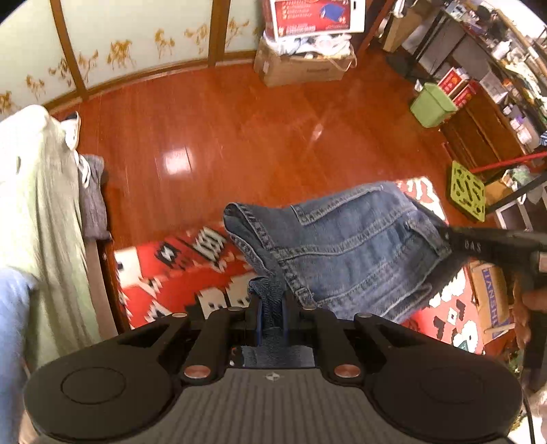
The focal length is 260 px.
pixel (349,123) distance to camera:
1.16 meters
camera distance pixel (191,72) minus pixel (445,340):
0.72 meters
pixel (353,138) camera distance:
1.13 meters
deeper of pixel (265,97) and pixel (219,334):
pixel (265,97)
camera-to-pixel (218,44) distance:
1.00 meters
